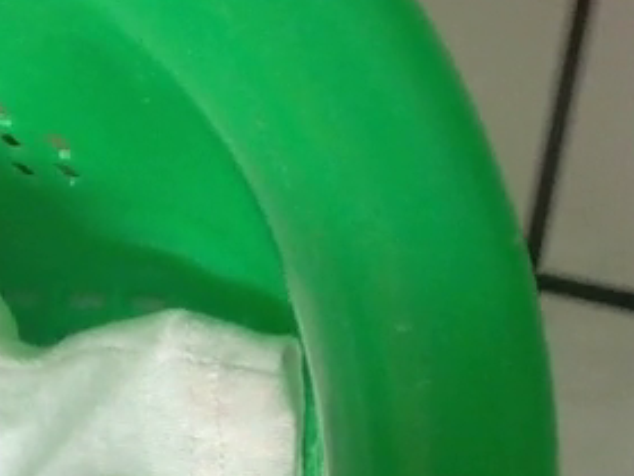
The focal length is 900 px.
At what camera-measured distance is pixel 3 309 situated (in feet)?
0.48

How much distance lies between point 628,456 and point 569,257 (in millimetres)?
35

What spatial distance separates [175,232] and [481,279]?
88 mm

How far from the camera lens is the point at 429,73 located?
0.06 meters

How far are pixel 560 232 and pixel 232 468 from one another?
0.07 meters

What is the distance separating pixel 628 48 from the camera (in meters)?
0.15

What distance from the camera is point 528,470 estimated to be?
60 millimetres

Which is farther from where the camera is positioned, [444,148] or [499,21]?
[499,21]

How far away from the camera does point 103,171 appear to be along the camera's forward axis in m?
0.13

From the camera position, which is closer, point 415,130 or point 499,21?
point 415,130

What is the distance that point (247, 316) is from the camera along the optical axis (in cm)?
14.5

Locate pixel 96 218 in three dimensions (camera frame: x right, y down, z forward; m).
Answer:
(-0.035, -0.003, 0.146)

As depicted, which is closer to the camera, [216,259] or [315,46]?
[315,46]

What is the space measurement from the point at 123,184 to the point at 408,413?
8.6 centimetres

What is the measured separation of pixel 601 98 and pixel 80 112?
8.9 centimetres

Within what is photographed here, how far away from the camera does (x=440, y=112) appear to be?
0.06 meters

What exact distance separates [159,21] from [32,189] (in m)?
0.09

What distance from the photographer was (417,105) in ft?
0.20

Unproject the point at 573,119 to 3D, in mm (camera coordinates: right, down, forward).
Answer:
(46, -21, 156)

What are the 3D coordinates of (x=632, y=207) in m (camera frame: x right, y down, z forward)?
(0.055, -0.005, 0.152)

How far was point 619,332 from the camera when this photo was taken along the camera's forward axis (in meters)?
0.15
